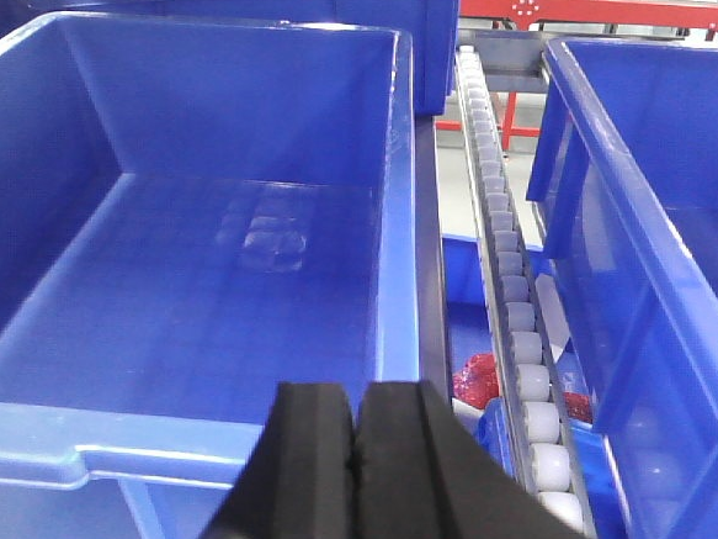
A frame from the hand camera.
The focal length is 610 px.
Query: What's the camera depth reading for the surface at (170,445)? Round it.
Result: approx. 22 cm
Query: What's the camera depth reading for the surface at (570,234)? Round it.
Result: approx. 53 cm
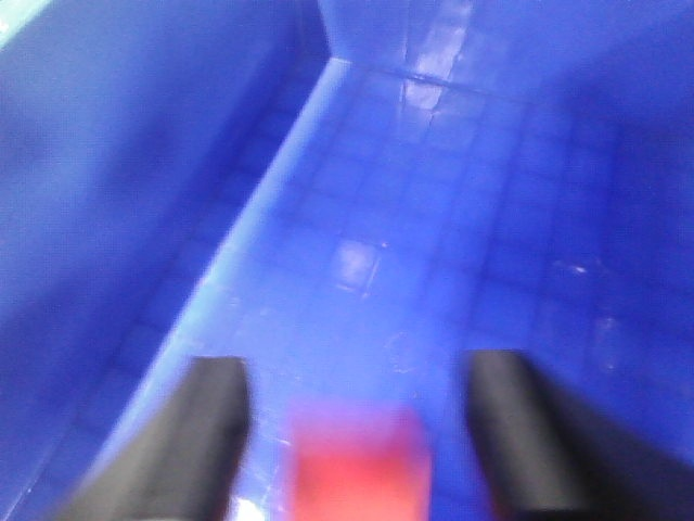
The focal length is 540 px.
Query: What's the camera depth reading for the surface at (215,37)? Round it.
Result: approx. 31 cm
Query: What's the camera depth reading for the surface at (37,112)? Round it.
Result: approx. 21 cm
